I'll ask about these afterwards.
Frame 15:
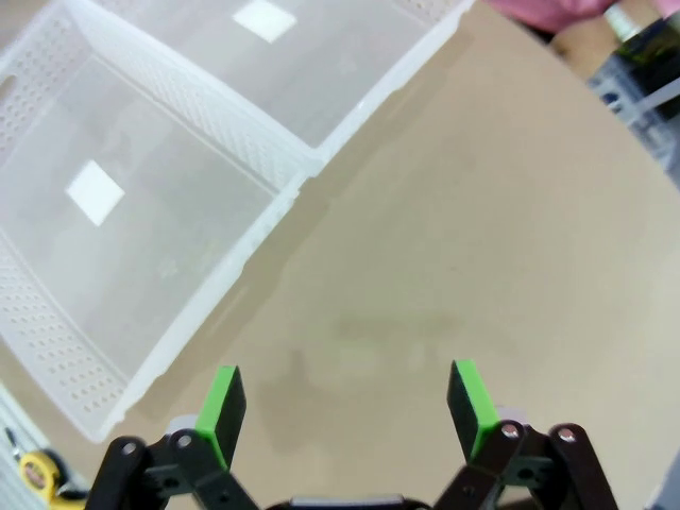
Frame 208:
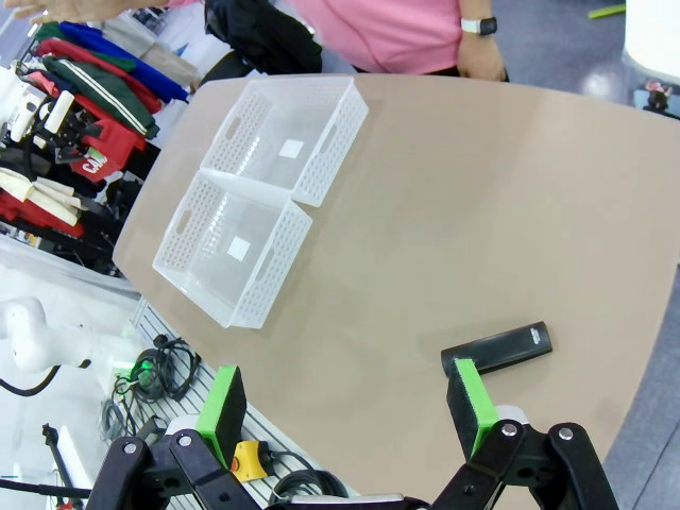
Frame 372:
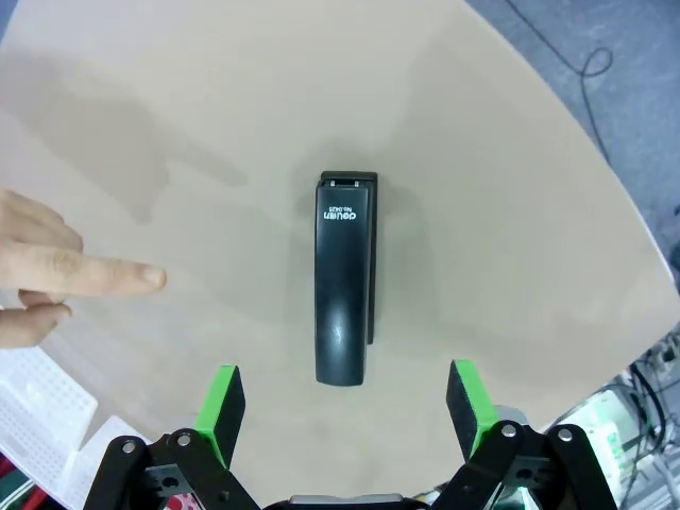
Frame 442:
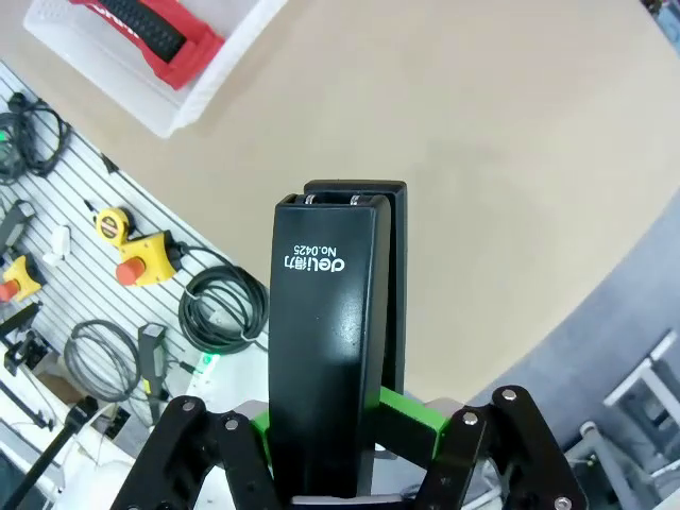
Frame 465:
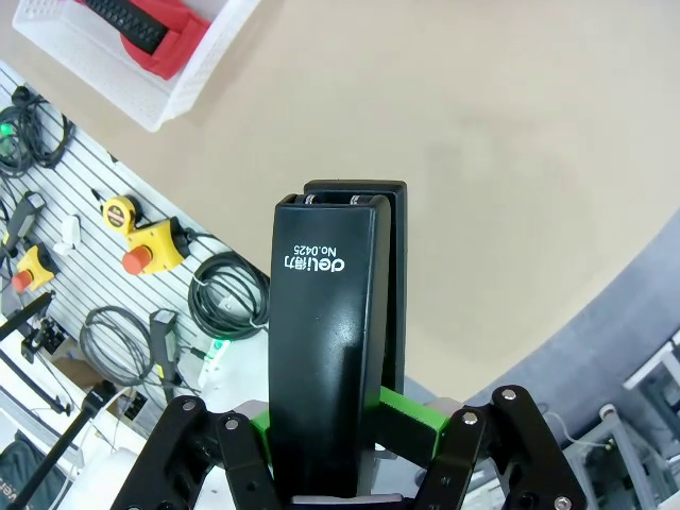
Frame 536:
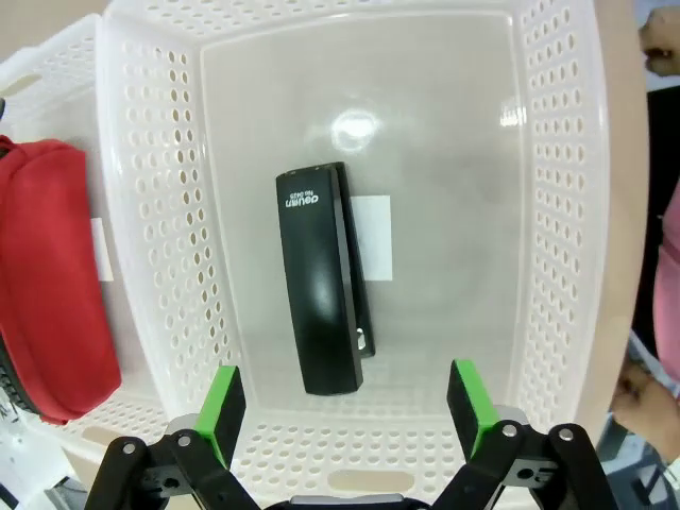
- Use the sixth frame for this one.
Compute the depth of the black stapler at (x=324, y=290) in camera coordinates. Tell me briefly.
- Depth: 7.0 inches.
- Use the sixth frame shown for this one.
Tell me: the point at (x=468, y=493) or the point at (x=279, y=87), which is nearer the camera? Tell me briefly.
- Going with the point at (x=468, y=493).
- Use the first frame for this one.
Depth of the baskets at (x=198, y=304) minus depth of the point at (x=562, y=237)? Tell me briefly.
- My estimate is -3.8 inches.
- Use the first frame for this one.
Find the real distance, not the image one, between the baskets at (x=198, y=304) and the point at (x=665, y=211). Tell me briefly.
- 17.5 inches or so.
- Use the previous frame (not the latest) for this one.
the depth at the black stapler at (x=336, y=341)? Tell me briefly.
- 3.4 inches or so.
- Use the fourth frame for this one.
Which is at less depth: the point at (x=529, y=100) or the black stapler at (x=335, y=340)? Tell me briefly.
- Going with the black stapler at (x=335, y=340).
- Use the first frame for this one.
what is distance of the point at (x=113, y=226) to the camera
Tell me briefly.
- The depth is 10.4 inches.
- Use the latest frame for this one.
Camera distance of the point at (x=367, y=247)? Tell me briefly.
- 8.7 inches, roughly.
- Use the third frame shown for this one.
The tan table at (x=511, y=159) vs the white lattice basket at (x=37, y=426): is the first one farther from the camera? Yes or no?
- no
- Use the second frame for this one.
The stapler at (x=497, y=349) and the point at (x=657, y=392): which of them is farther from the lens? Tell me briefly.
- The point at (x=657, y=392) is more distant.
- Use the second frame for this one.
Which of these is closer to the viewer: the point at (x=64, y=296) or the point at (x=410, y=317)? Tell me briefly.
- Closer: the point at (x=410, y=317)
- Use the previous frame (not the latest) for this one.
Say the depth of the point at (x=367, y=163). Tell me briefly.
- I'd say 14.9 inches.
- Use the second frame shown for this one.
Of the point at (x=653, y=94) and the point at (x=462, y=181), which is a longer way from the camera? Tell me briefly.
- The farther one is the point at (x=653, y=94).
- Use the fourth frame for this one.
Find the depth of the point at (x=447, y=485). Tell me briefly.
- About 3.0 inches.
